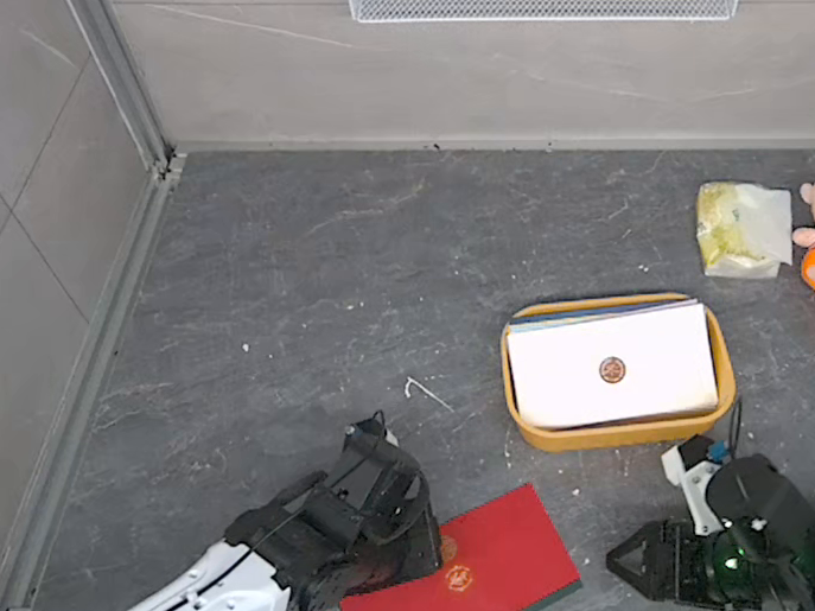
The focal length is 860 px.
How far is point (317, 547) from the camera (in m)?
0.628
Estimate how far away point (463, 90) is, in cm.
119.1
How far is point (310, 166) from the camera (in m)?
1.207
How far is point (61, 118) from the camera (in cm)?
103.1
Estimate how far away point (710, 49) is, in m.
1.142
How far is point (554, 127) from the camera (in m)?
1.244
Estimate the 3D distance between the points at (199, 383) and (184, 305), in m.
0.119
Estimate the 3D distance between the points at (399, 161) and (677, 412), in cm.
53.3
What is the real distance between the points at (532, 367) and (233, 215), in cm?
48.1
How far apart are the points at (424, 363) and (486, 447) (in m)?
0.129
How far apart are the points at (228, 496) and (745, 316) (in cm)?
62.1
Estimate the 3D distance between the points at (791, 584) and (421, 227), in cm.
64.8
